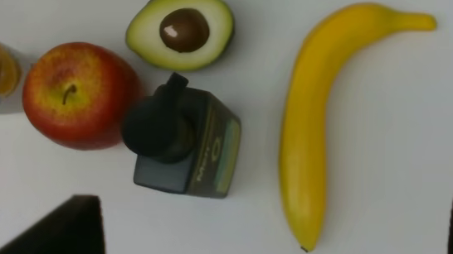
The apple near (81, 88) - right of the hand or not?
(A) No (B) Yes
(A) No

Along the gripper's pointing direction, would the banana near (356, 26) lie beyond a 10 centimeters advance?
(A) No (B) Yes
(B) Yes

Left or right of the claw is the banana near (356, 26)?
(A) right (B) left
(A) right

Advance the TCP 50 centimeters along its approach direction: would it remain short of the apple near (81, 88)?
(A) No (B) Yes
(A) No

